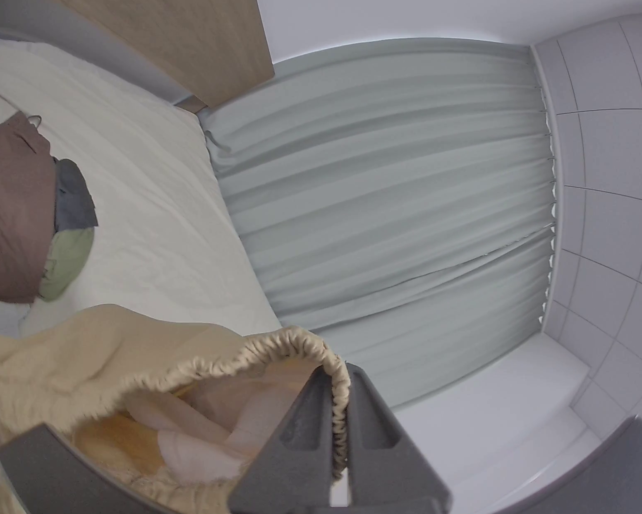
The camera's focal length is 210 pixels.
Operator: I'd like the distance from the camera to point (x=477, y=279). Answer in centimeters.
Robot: ~138.1 cm
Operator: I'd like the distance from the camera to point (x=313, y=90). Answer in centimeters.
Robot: ~94.5 cm
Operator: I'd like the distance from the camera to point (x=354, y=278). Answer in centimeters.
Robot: ~135.3 cm
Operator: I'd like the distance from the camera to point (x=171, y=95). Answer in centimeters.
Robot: ~73.7 cm
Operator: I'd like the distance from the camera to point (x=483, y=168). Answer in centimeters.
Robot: ~113.3 cm
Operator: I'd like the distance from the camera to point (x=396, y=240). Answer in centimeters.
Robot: ~128.0 cm
